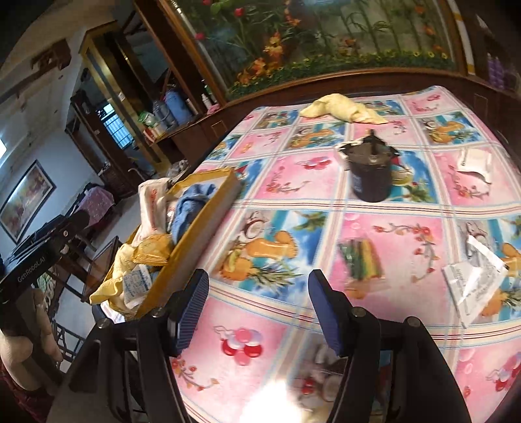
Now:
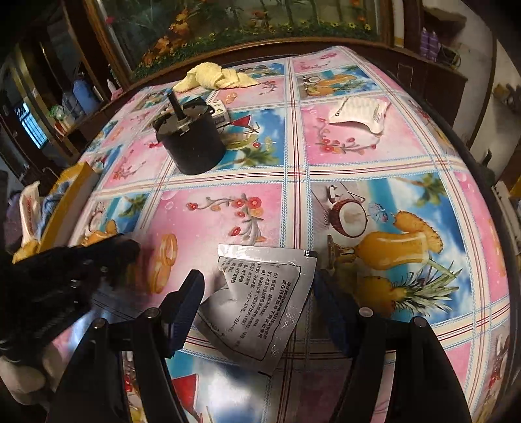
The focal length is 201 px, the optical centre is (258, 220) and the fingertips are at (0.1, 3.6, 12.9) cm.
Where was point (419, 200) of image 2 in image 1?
[514, 235]
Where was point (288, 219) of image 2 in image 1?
[449, 245]
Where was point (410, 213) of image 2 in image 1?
[509, 244]
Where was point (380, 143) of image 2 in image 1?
[491, 190]
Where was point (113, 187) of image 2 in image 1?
[271, 199]
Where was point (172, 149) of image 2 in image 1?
[354, 177]
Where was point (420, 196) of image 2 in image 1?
[514, 232]
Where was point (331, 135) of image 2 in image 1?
[461, 182]
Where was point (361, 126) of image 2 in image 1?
[479, 176]
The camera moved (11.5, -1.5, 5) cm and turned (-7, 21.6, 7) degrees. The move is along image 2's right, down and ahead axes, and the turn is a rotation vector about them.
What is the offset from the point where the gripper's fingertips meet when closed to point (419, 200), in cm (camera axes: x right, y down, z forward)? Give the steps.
Match in image 1: (514, 235)
Lens distortion: too large to triangulate
Estimated depth: about 12.5 cm
Right of the camera: about 13.2 cm
Down from the camera: about -1.6 cm
Offset = (right, down, depth) - fingertips = (13.2, -1.6, 12.5) - (0.1, 3.6, 12.9) = (13.1, -5.2, -0.4) cm
Is that point where the fingertips would close? no
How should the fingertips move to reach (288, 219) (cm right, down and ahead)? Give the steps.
Match in image 1: (449, 245)
Lens distortion: too large to triangulate
Estimated depth: about 15.4 cm
Right of the camera = (x - centre x) * depth / focal length = (288 - 258) * 15.4 / 201 = 2.3 cm
Down from the camera = (y - centre y) * depth / focal length = (219 - 220) * 15.4 / 201 = -0.1 cm
Offset = (right, down, depth) - fingertips = (2.3, -0.1, 15.4) - (0.1, 3.6, 12.9) = (2.2, -3.7, 2.5) cm
Is that point where the fingertips would close? no
